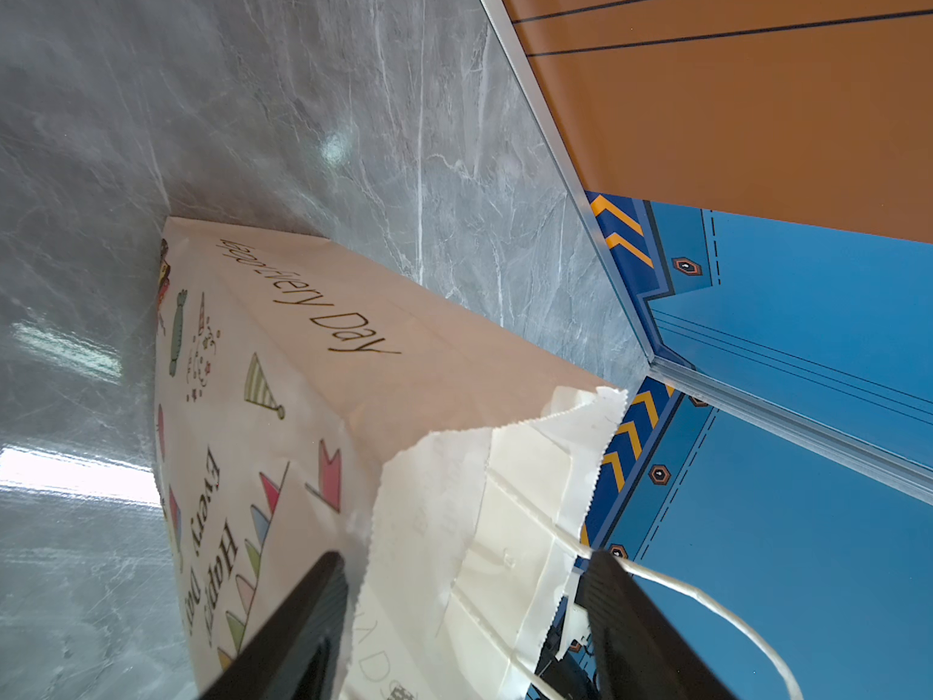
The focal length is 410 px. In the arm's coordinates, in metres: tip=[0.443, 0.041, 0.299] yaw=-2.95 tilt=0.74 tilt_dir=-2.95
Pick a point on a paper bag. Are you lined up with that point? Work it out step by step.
Paper bag: pixel (318, 365)
Going straight down, the gripper lands at: (192, 274)
Error right in the picture ≈ -0.002 m
Error up in the picture ≈ 0.025 m (as if seen from straight overhead; perspective puts the point's pixel below the landing spot)
Picture right, in the arm's axes = (cos(yaw), sin(yaw)) = (cos(-2.95), sin(-2.95)) = (-0.982, -0.190)
Picture up, in the arm's axes = (-sin(yaw), cos(yaw)) = (0.190, -0.982)
Move = error right · picture right + error up · picture up = -0.002 · (-0.982, -0.190) + 0.025 · (0.190, -0.982) = (0.007, -0.024) m
Target = tip + move = (0.443, 0.041) + (0.007, -0.024) = (0.450, 0.017) m
Length of the move = √(0.007² + (-0.024)²) = 0.025 m
Lined up (within 0.02 m)? 0.025 ≥ 0.02, so no
